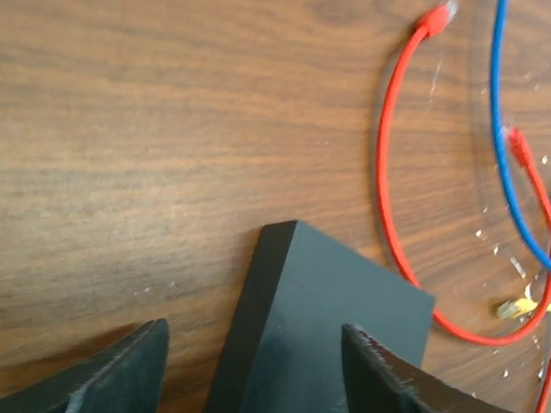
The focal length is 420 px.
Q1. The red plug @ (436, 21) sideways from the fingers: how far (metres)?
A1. right 0.106

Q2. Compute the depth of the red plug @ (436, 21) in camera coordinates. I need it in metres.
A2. 0.252

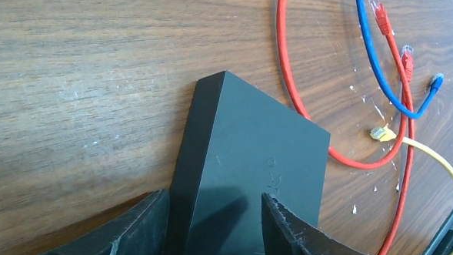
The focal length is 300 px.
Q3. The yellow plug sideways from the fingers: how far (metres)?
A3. right 0.162

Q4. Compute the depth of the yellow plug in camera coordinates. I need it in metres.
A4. 0.300

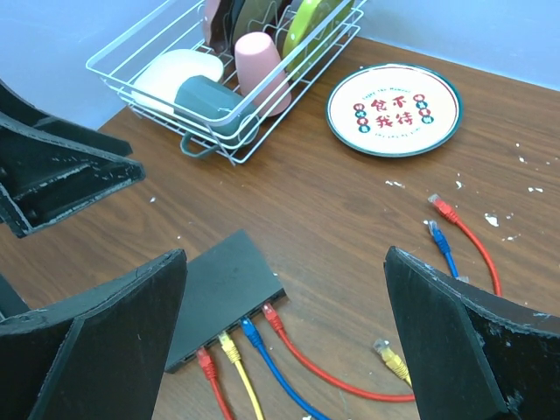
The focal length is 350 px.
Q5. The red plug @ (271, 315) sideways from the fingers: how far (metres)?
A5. left 0.016

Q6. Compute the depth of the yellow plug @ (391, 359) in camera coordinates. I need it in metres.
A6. 0.352

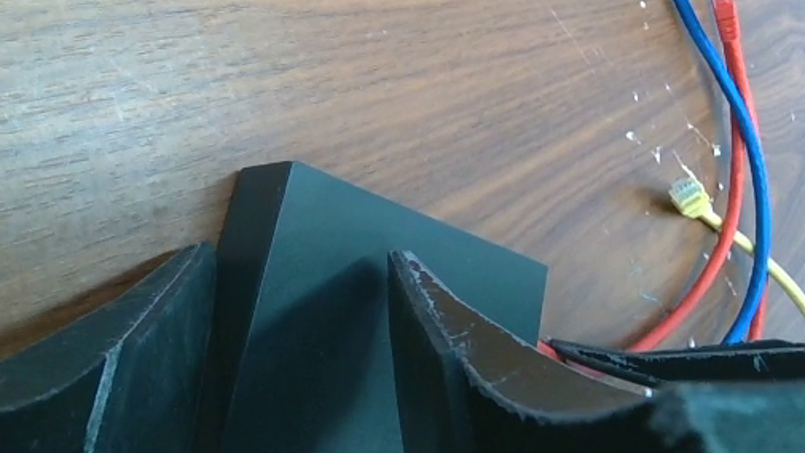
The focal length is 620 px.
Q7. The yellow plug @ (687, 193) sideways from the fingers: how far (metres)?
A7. right 0.179

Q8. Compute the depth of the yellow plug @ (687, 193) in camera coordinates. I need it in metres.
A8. 0.298

